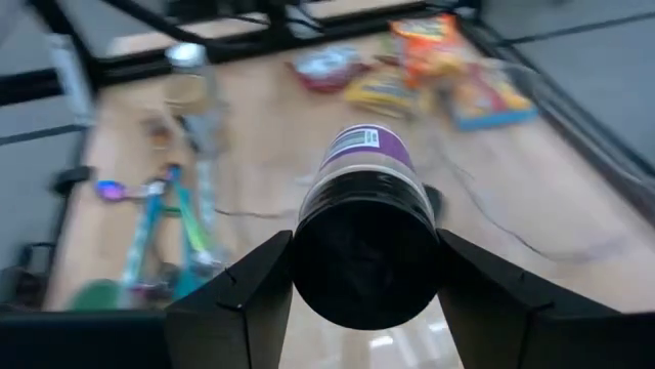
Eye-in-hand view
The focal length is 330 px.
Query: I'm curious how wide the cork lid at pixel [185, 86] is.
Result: 5.5 centimeters
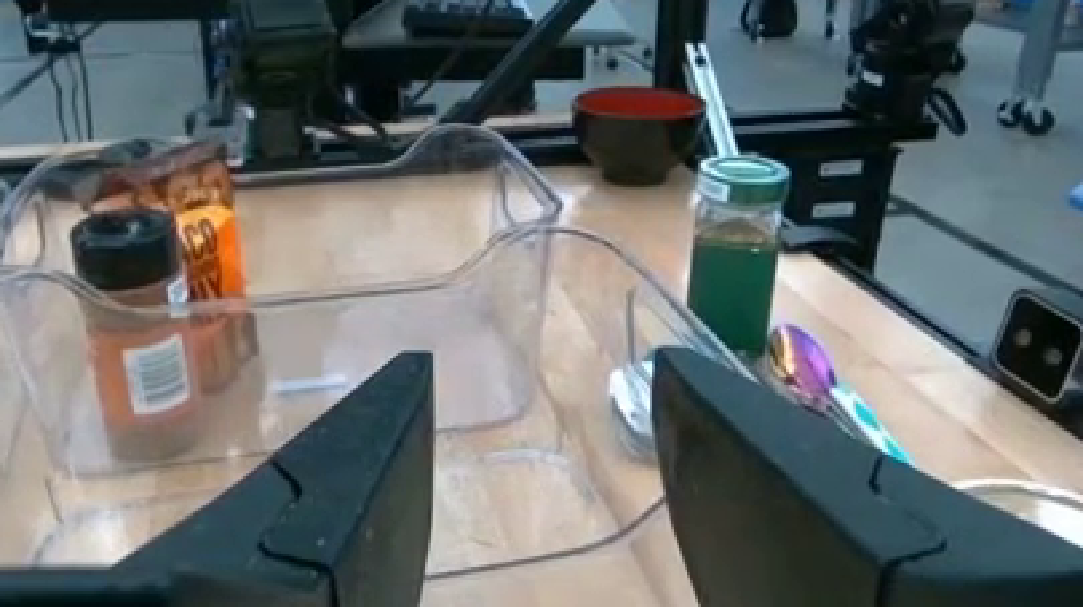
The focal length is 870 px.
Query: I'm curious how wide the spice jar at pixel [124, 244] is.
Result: 4.0 centimeters
